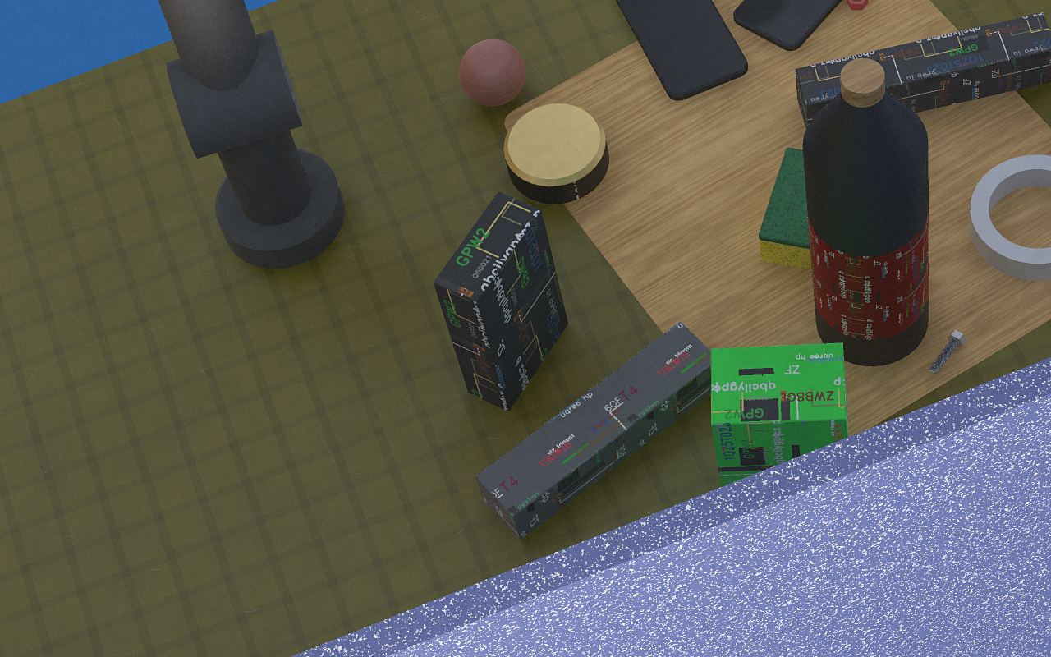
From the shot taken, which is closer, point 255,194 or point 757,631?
point 757,631

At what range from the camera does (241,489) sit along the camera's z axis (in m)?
1.905

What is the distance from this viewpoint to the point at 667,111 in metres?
2.041

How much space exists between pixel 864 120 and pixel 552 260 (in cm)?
30.8

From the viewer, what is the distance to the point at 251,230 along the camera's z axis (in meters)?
1.994

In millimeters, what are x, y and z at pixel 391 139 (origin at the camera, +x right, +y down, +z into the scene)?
(-115, -161, 2067)

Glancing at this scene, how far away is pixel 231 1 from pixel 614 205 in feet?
1.223

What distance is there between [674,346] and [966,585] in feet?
1.594

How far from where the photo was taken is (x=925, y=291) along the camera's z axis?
184.1 centimetres

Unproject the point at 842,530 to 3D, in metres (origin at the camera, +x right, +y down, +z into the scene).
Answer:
(0.171, 0.109, 1.313)

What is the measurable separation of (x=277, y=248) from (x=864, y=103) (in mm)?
556

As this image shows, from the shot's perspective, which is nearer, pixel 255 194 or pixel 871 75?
pixel 871 75

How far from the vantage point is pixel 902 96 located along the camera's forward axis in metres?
1.981

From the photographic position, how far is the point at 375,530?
73.55 inches

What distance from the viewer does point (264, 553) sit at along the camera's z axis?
1871mm

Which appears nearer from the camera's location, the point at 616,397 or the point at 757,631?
the point at 757,631

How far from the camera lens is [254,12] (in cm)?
216.4

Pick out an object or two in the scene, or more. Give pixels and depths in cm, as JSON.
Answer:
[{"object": "ball", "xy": [492, 72], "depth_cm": 202.5}]
